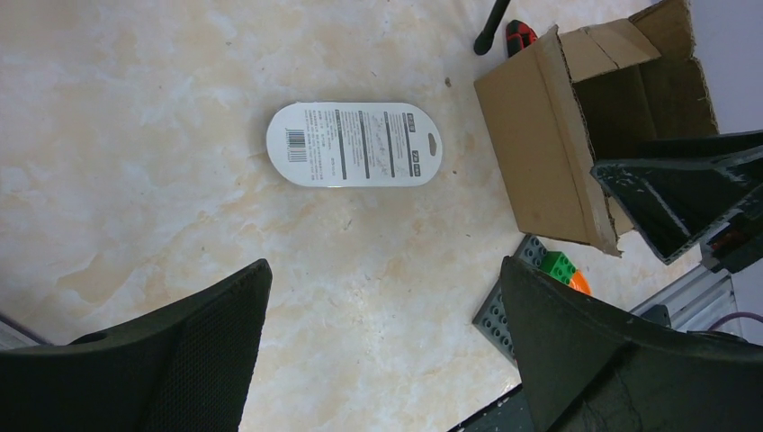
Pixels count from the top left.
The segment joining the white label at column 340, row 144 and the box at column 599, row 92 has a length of 27.1cm.
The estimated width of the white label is 7.2cm.
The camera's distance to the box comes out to 39.2cm.
